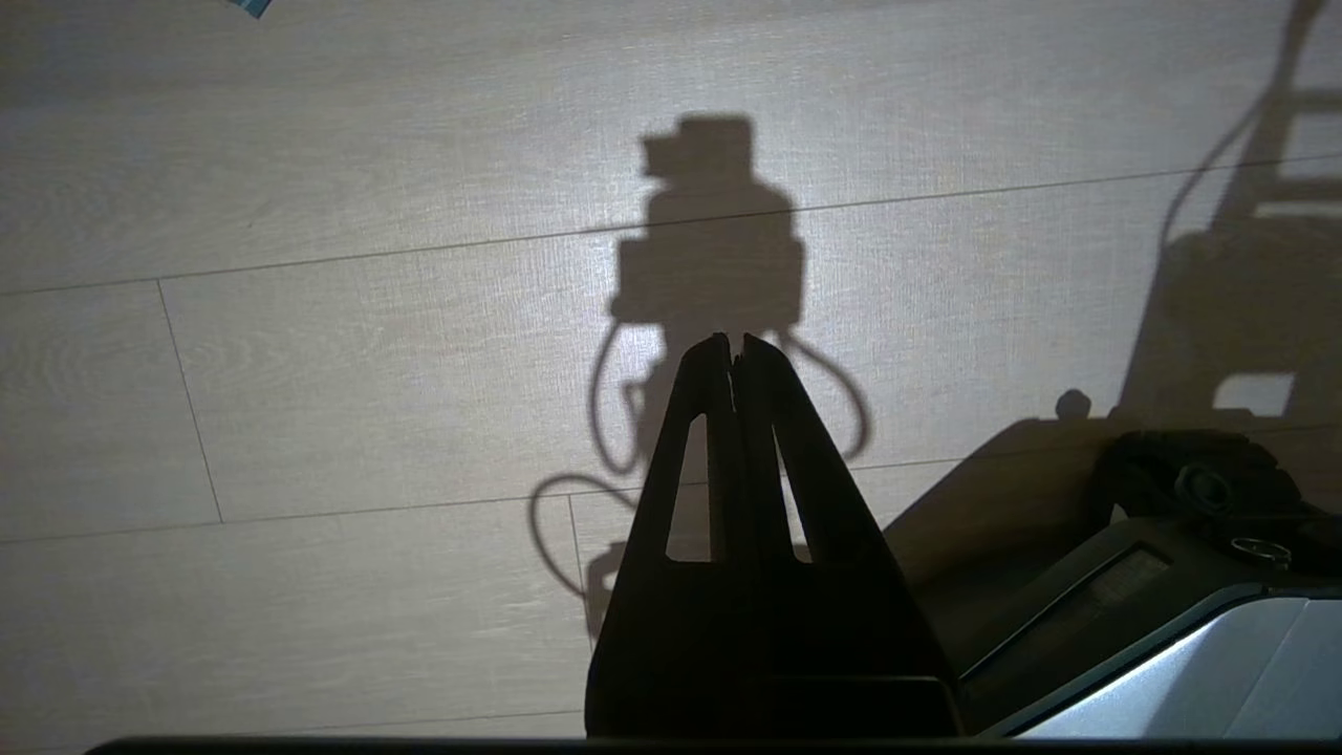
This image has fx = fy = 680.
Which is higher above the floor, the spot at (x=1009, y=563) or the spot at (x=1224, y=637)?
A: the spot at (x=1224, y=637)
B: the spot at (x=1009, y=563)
A
